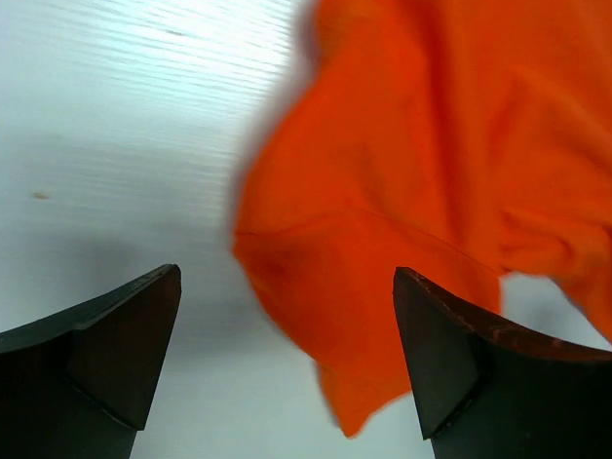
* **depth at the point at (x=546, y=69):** 23.5 cm
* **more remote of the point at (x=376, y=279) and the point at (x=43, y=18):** The point at (x=376, y=279)
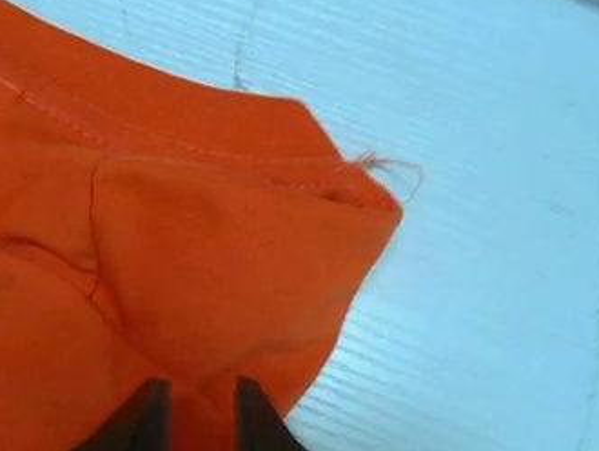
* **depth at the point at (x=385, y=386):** 21.2 cm
